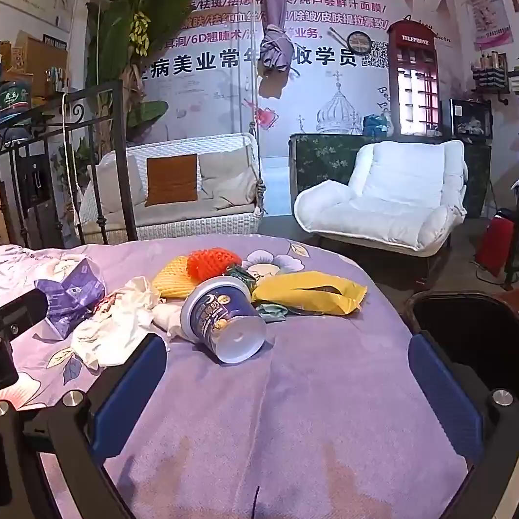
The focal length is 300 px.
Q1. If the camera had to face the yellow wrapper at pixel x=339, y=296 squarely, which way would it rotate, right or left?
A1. Right

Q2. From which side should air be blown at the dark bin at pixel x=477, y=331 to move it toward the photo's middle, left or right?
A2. Right

